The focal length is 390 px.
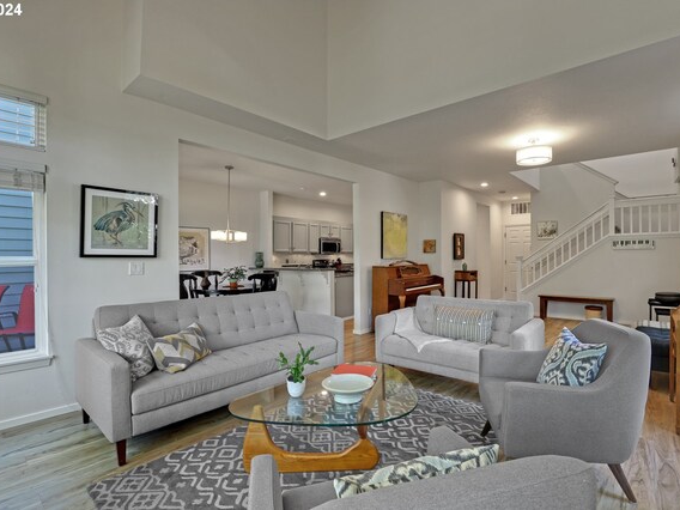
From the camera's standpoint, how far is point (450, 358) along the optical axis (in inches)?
128

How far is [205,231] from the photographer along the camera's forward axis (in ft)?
24.8

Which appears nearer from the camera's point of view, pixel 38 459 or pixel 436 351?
pixel 38 459

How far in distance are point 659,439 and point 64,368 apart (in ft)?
14.2

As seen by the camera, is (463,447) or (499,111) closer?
(463,447)

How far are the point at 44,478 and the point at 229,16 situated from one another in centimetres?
381

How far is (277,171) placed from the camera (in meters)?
6.47

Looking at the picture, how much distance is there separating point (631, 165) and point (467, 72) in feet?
23.5

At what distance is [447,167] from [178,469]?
17.4 ft

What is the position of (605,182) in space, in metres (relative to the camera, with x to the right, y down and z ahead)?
(5.50, -1.50, 7.84)

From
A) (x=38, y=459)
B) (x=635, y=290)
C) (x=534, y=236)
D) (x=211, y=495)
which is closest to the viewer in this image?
(x=211, y=495)

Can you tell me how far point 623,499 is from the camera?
6.21 ft

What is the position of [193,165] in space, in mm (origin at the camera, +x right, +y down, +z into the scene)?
(-2338, -1425, 6255)

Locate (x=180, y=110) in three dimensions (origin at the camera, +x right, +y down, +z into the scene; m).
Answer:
(-1.53, -1.38, 3.76)

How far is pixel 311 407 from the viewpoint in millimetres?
2159

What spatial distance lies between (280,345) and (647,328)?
385 centimetres

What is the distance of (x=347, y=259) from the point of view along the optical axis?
33.9ft

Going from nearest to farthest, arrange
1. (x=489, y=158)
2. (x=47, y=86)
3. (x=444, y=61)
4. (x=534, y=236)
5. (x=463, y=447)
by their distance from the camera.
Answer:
1. (x=463, y=447)
2. (x=47, y=86)
3. (x=444, y=61)
4. (x=489, y=158)
5. (x=534, y=236)

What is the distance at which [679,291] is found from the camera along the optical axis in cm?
616

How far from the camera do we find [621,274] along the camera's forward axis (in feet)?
21.8

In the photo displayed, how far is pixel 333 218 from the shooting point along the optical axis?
33.0ft

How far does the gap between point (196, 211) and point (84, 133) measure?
169 inches

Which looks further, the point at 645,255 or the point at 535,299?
the point at 535,299
